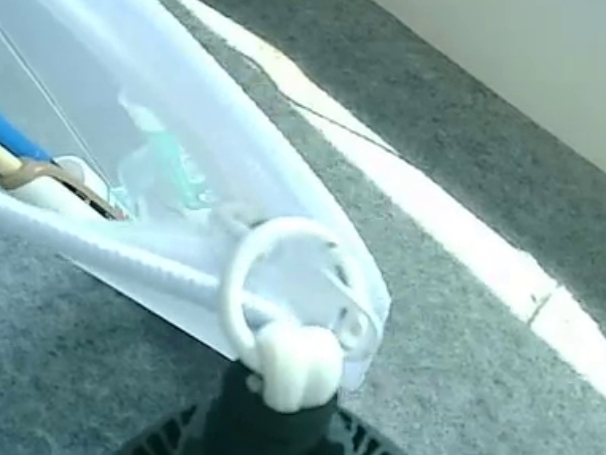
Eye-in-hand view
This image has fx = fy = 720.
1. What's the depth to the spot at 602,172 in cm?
45.8 cm
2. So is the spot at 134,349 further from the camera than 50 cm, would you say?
nope
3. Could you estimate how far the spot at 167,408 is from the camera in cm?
28.3 cm
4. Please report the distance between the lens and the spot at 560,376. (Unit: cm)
34.2 cm
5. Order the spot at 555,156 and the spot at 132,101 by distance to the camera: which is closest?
the spot at 132,101
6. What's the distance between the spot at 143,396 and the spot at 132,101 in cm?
17.8 cm
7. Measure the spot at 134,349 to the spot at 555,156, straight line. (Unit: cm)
29.5 cm
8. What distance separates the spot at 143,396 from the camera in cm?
28.4 cm
